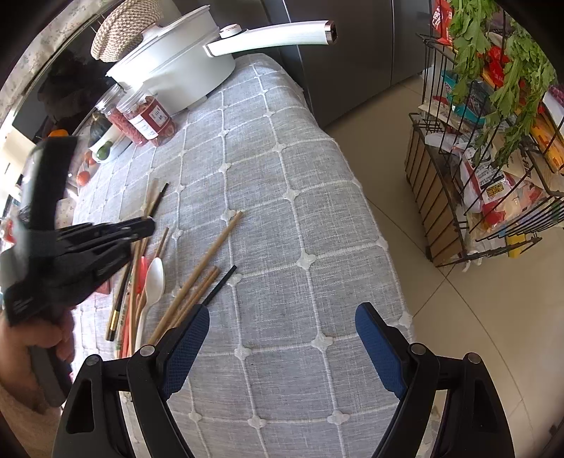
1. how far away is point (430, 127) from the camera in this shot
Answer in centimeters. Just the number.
29.2
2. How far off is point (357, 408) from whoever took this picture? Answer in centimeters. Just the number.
13.3
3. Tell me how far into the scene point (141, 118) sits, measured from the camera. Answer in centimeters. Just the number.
24.5
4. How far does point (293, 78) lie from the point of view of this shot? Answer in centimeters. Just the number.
40.6
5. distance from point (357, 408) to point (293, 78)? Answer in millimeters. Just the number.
604
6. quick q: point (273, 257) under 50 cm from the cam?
yes
